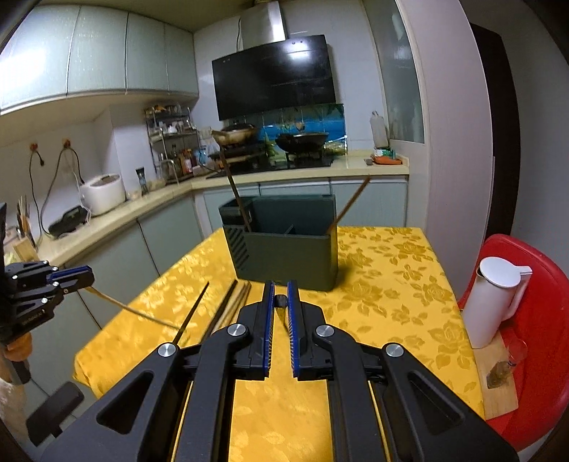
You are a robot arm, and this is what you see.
Which object lies further away from the lens, point (413, 155) or point (374, 115)? Answer: point (374, 115)
Which object lies further away from the lens, point (362, 162) or point (171, 379)? Answer: point (362, 162)
Which object lies further away from the lens, point (326, 131) or point (182, 240)? Answer: point (326, 131)
